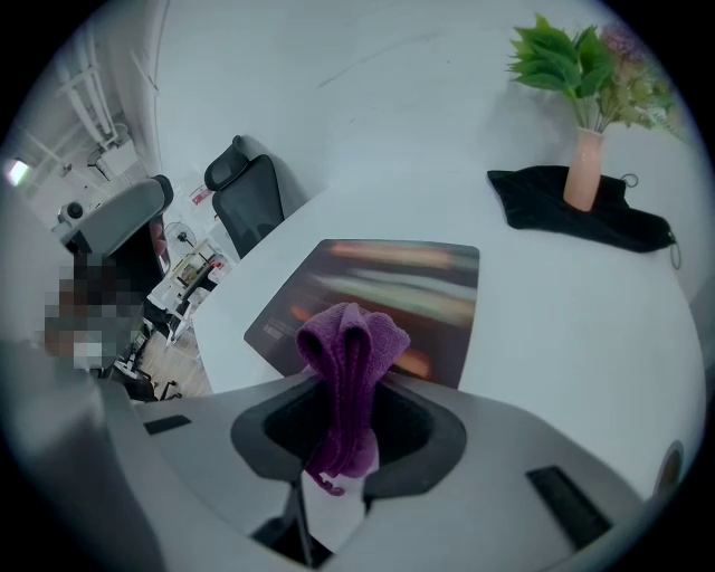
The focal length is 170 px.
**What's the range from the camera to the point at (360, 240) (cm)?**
about 25.1 centimeters

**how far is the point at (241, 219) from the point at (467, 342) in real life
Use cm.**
about 101.3 centimeters

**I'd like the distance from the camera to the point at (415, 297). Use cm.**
about 15.4 centimeters

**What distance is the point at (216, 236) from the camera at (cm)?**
about 108.2 centimeters

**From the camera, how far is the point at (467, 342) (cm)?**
about 11.3 centimeters

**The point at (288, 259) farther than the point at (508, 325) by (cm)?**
about 19.1 centimeters

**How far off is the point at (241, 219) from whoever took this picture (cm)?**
about 74.5 centimeters

